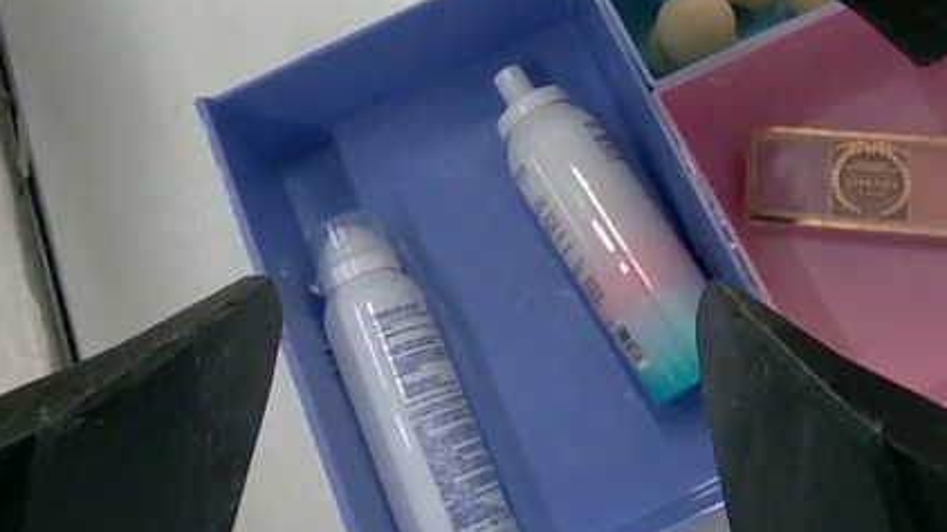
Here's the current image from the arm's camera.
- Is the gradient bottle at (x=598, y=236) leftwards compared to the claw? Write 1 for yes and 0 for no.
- 0
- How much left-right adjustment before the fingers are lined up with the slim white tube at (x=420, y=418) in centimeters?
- Taken left-right from the claw, the slim white tube at (x=420, y=418) is located 3.2 cm left.
